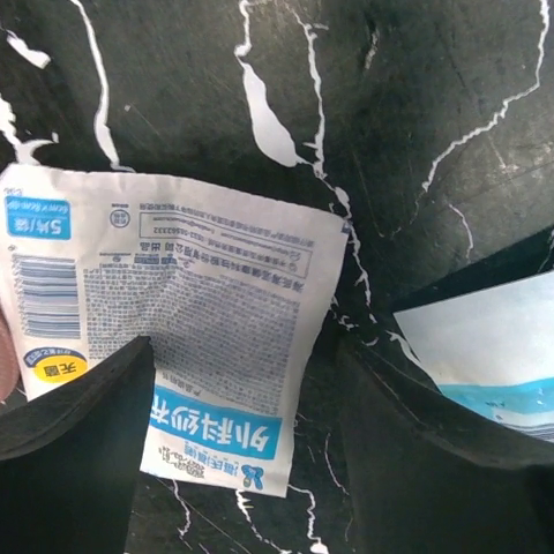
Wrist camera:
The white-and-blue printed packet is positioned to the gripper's left.
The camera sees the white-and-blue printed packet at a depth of fourteen centimetres.
